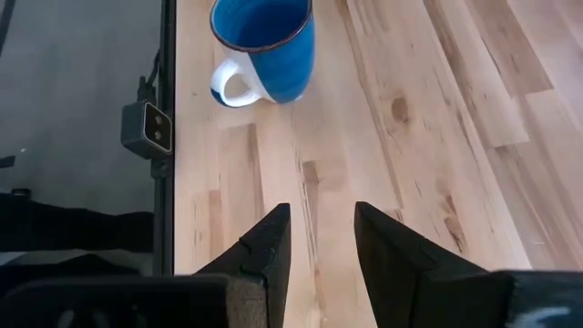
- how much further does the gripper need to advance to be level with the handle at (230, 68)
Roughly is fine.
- 17 centimetres ahead.
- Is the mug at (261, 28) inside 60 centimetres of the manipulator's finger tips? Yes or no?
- yes
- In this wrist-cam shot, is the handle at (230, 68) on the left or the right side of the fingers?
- Left, no doubt.
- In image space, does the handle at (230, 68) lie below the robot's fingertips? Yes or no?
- No.
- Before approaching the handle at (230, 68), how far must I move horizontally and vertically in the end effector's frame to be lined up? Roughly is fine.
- Move 7 centimetres to the left and 4 centimetres up.
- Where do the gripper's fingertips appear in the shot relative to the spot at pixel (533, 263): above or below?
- In the shot, the gripper's fingertips are above the spot at pixel (533, 263).
